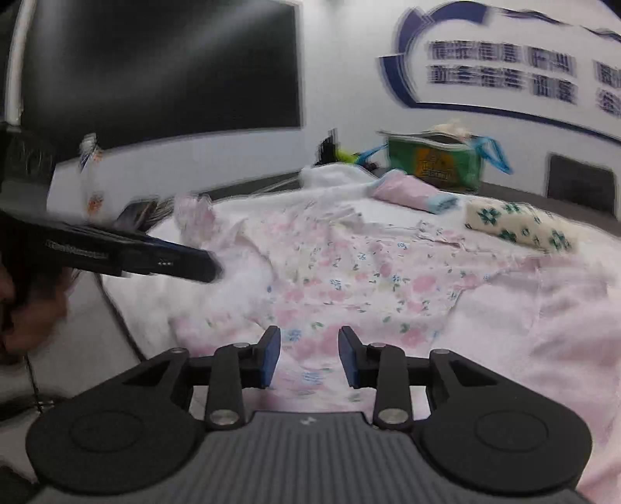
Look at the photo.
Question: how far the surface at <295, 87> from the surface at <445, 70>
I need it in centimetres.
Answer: About 141.5 centimetres, straight-line.

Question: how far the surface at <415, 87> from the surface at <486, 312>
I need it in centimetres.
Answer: About 276.8 centimetres, straight-line.

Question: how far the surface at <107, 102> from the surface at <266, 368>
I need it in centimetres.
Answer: About 206.8 centimetres, straight-line.

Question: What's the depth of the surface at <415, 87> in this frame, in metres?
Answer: The camera is 2.234 metres from the surface at <415, 87>.

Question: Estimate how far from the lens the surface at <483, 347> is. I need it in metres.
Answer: The camera is 0.171 metres from the surface at <483, 347>.

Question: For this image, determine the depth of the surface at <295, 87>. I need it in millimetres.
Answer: Estimated at 2360 millimetres.

